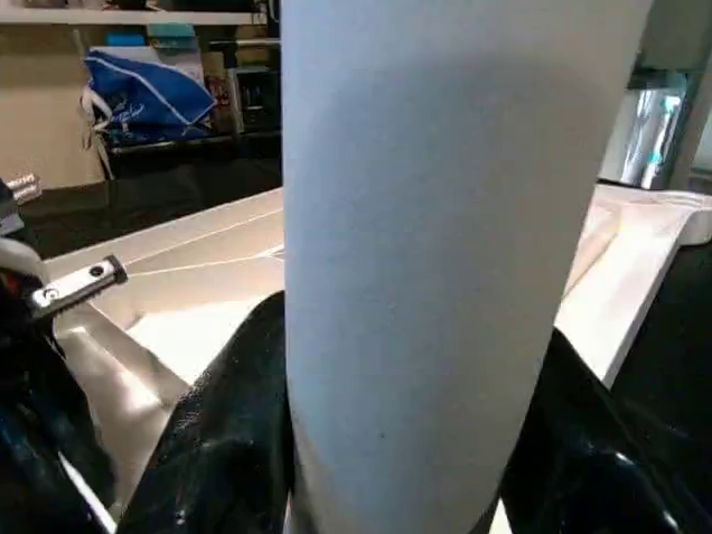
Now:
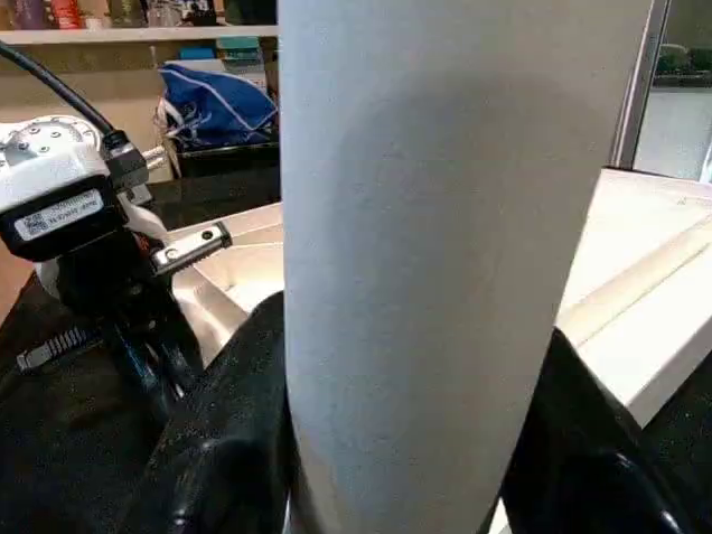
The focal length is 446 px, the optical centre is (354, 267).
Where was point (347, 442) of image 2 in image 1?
moved
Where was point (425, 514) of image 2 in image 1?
moved
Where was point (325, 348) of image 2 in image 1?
moved
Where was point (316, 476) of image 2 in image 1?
moved
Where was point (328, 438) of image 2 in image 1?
moved
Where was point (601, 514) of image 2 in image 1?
on the gripper
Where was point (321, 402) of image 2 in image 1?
moved
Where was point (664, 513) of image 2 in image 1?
on the gripper
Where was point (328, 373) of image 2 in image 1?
moved
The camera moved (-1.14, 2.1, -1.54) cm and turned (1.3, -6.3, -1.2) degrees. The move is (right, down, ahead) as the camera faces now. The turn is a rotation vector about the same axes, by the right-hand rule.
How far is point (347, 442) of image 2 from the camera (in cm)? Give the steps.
Match in image 1: it moved, so can't triangulate
Depth ≈ 6.4 cm
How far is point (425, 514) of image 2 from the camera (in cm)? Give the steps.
Match in image 1: it moved, so can't triangulate
Depth ≈ 6.8 cm
